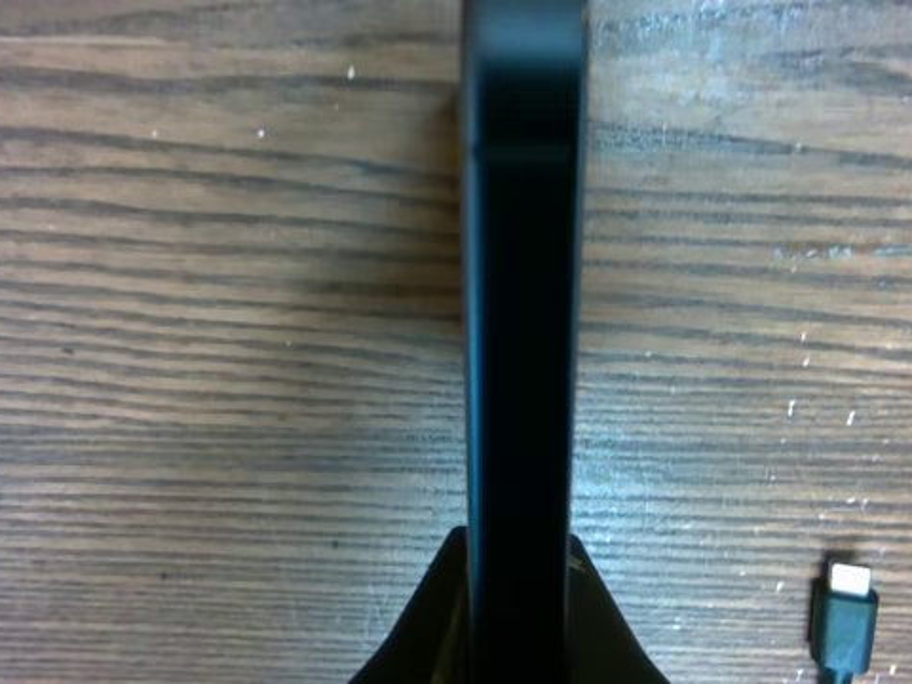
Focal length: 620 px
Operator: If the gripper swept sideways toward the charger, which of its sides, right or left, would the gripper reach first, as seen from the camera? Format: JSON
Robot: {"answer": "left"}
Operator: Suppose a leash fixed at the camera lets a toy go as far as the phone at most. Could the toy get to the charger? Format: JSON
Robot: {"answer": "no"}
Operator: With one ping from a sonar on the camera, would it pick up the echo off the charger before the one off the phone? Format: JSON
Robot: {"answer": "no"}
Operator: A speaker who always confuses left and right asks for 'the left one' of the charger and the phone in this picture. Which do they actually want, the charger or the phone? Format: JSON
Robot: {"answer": "the charger"}
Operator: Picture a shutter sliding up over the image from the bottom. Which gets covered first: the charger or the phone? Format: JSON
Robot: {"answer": "the charger"}
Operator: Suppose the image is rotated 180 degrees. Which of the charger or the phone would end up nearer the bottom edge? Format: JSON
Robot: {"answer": "the phone"}
